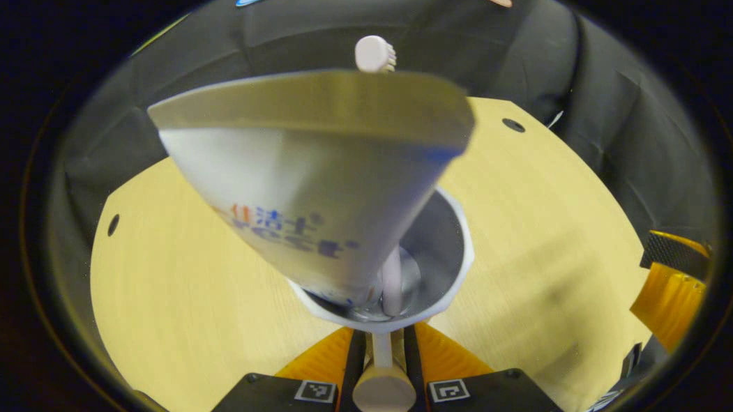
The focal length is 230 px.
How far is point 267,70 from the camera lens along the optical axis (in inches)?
14.62

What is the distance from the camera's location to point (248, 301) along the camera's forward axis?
0.16 metres

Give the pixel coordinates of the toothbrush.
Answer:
[374,54]

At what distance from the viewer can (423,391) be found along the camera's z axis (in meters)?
0.05

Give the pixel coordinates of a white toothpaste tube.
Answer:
(307, 180)

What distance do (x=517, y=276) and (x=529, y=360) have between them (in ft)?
0.33

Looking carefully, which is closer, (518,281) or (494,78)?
(518,281)

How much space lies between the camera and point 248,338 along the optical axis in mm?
139

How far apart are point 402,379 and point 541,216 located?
0.810ft

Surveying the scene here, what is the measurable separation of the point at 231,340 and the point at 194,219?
17.4 cm

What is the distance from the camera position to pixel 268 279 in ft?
0.57

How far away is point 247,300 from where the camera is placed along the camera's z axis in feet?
0.53

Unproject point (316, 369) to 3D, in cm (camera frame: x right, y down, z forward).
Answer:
(-2.4, 8.2, 7.3)

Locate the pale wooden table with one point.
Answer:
[189, 299]

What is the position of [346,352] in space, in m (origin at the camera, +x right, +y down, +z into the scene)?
(-0.011, 0.083, 0.089)

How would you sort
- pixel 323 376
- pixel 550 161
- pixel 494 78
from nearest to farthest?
pixel 323 376
pixel 550 161
pixel 494 78

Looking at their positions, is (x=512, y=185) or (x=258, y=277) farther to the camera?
(x=512, y=185)

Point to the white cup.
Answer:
[452, 254]

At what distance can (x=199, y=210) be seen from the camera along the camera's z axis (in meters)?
0.23

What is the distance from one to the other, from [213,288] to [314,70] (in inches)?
19.17

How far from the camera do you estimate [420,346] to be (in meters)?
0.09
